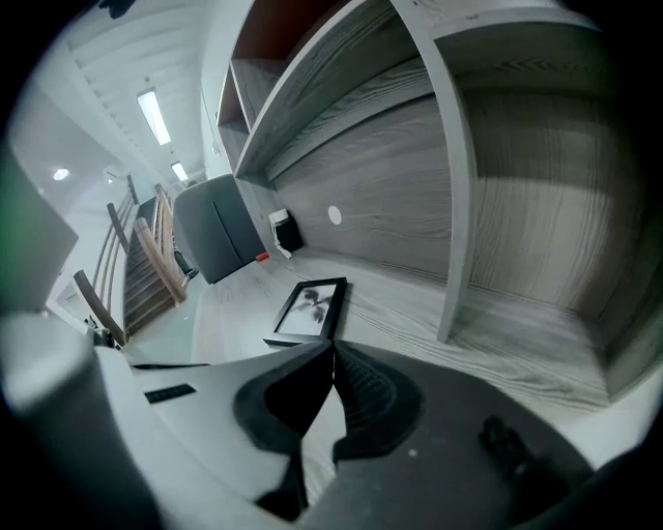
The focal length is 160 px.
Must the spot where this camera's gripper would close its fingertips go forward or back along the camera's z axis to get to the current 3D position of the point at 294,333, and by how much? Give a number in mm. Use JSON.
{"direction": "forward", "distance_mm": 116}

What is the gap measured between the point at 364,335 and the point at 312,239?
0.407 metres

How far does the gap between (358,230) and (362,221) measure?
27 millimetres

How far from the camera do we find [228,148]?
1.350 feet

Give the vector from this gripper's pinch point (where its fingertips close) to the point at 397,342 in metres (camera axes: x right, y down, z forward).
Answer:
(0.086, 0.043, 0.072)

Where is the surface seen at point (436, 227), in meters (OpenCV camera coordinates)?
(0.161, -0.062, 0.218)

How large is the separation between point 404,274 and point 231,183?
28.37 inches

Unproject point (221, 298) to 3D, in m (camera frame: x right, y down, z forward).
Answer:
(-0.355, 0.102, 0.424)

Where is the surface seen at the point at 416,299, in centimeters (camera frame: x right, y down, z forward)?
(12.8, 5.2, 22.5)

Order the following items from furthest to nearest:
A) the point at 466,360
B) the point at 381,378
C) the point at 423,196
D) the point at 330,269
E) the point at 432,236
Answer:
the point at 330,269 > the point at 432,236 > the point at 423,196 > the point at 466,360 > the point at 381,378

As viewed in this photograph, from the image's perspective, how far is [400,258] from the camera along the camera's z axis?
304 millimetres

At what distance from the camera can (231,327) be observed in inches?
11.44

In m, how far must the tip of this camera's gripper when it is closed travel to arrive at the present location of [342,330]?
0.121

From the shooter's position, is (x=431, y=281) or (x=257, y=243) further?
(x=257, y=243)

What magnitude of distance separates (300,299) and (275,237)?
34.8 cm

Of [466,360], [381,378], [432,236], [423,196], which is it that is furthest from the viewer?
[432,236]

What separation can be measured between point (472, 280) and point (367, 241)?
22.4 cm

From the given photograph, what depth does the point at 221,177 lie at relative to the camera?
1.659 feet

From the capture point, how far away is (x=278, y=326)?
247 mm

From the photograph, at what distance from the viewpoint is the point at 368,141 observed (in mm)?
220

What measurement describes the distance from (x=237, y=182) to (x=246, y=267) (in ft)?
1.087

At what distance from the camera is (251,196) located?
509 millimetres

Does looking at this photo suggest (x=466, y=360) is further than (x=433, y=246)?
No

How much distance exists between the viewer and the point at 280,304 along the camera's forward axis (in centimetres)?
31.7

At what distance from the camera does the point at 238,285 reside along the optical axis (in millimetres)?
470

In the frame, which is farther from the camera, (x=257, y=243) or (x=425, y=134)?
(x=257, y=243)

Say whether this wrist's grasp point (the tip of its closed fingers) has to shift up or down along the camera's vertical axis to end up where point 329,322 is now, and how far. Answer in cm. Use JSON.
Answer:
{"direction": "down", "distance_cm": 3.0}
